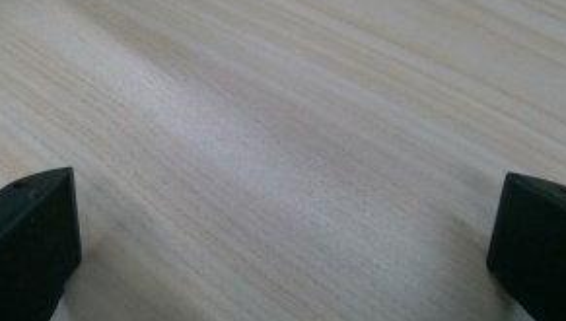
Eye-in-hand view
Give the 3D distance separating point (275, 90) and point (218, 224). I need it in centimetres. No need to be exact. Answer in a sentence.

The distance separating point (275, 90) and point (218, 224) is roughly 4 cm.

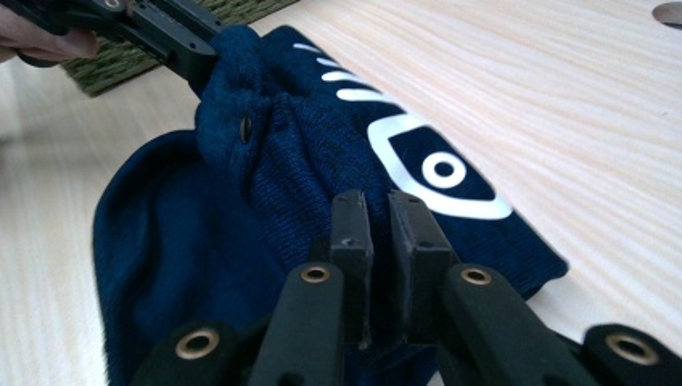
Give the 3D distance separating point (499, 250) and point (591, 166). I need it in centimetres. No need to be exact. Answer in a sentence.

The distance separating point (499, 250) and point (591, 166) is roughly 12 cm.

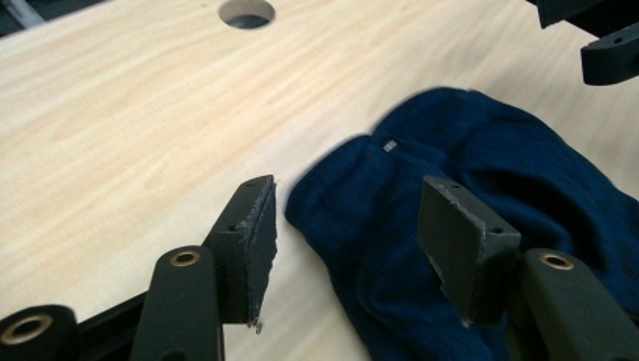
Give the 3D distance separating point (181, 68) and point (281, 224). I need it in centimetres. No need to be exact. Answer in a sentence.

The distance separating point (181, 68) and point (281, 224) is roughly 15 cm.

